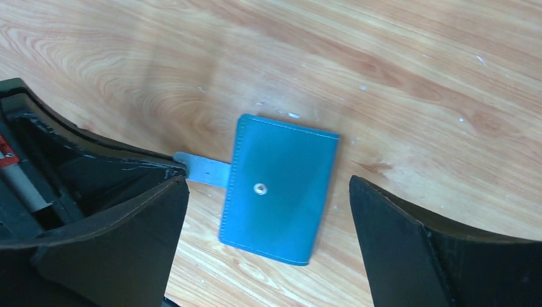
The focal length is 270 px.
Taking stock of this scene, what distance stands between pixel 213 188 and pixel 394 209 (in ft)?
0.55

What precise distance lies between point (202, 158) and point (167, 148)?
35 mm

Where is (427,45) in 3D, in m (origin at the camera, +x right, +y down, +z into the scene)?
(0.108, -0.072, 0.184)

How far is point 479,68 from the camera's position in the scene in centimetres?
17.9

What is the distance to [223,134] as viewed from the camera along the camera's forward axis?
0.23 meters

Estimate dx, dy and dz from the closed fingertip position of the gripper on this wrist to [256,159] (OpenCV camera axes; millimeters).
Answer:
(-3, -12, 59)

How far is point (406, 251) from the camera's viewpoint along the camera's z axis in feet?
0.29

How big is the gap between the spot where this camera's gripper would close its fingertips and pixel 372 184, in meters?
0.06

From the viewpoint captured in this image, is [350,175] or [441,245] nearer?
[441,245]

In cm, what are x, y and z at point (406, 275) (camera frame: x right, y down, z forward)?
(4.5, 4.0, 8.7)

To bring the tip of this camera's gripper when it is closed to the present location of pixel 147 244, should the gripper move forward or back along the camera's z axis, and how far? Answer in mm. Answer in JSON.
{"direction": "back", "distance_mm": 48}

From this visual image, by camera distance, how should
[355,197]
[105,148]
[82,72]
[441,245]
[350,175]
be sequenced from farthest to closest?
1. [82,72]
2. [350,175]
3. [105,148]
4. [355,197]
5. [441,245]

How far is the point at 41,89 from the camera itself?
265 mm

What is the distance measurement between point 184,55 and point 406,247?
21.0cm

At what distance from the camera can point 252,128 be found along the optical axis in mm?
208

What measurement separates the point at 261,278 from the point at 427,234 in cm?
19.1

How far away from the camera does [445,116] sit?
18.7cm

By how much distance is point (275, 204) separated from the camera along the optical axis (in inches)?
8.19

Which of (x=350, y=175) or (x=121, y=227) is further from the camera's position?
(x=350, y=175)

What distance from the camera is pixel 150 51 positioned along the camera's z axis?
0.762 ft

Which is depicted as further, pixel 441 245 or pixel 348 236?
pixel 348 236

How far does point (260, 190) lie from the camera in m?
0.21

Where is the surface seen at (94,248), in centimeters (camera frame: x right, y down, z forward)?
(-4.5, 2.5, 7.1)

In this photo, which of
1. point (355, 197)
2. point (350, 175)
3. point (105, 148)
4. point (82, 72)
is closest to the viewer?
point (355, 197)

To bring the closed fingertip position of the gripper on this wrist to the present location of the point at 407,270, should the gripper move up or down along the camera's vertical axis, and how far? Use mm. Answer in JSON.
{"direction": "down", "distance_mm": 20}

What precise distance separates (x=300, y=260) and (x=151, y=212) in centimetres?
14.2

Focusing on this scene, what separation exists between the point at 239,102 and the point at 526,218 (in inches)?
8.62
